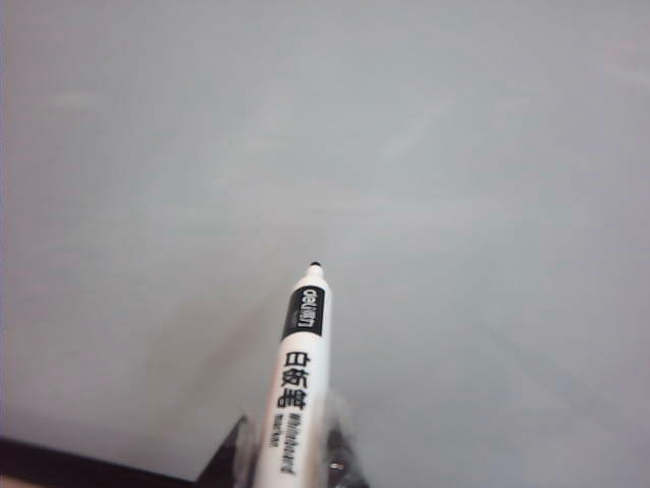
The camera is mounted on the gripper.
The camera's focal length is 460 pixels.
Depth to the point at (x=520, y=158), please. ~0.268 meters.
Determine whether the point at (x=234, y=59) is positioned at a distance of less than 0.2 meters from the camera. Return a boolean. False
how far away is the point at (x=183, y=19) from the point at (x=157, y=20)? ~0.015 meters.
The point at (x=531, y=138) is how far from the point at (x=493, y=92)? ~0.035 meters.
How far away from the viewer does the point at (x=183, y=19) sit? ~0.278 meters.
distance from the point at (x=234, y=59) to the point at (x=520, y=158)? ~0.178 meters.
